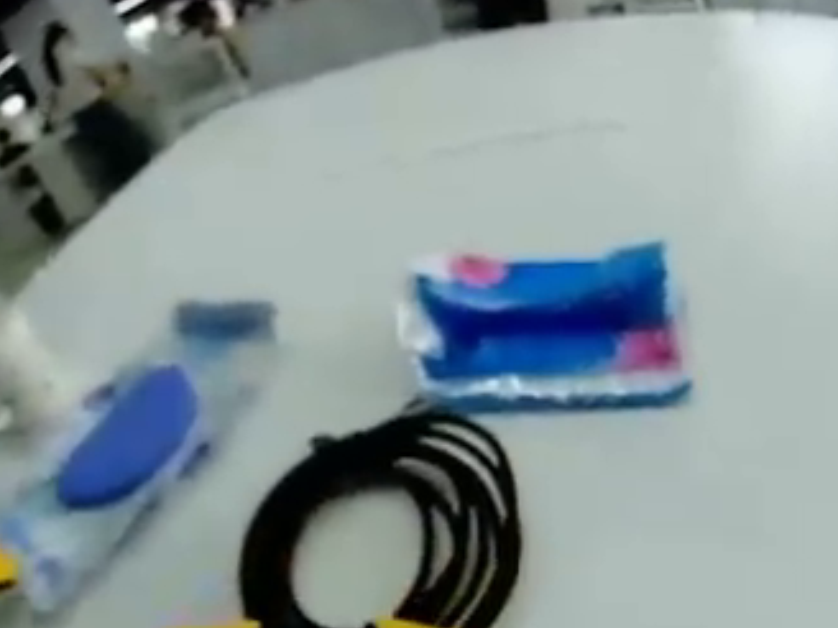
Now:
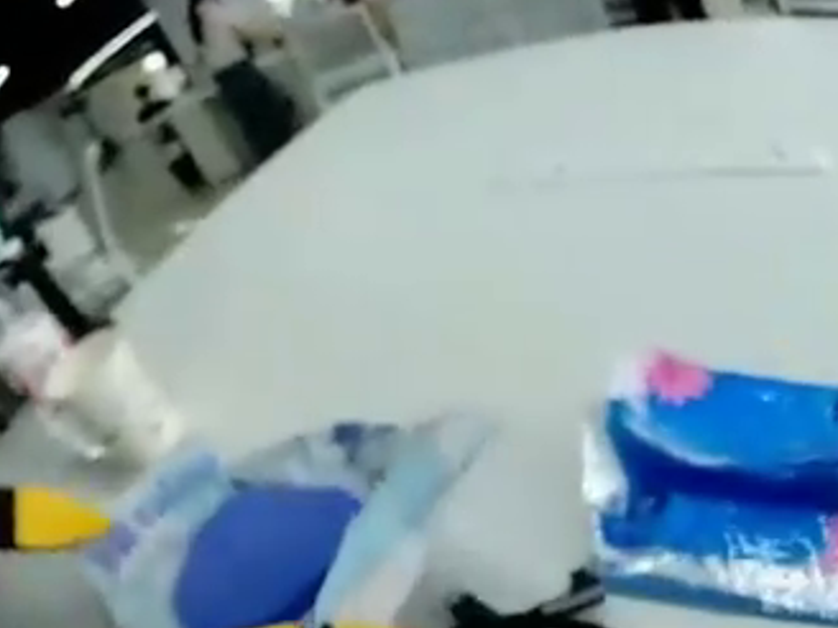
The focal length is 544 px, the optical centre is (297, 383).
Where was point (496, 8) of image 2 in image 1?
[344, 33]
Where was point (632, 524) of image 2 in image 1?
[450, 364]
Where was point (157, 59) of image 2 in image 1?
[16, 103]
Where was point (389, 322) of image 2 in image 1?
[243, 280]
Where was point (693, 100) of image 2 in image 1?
[510, 88]
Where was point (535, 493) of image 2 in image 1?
[371, 366]
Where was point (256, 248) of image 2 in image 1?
[124, 249]
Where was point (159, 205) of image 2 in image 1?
[18, 251]
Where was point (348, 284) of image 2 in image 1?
[207, 260]
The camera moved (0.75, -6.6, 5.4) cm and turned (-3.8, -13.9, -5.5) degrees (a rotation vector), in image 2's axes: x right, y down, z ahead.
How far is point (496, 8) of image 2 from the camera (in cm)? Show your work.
Match in image 1: (344, 33)
Lens distortion: too large to triangulate
Estimated depth ≈ 82.8 cm
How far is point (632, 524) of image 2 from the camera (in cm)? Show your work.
Match in image 1: (450, 364)
Lens distortion: too large to triangulate
Estimated depth ≈ 16.4 cm
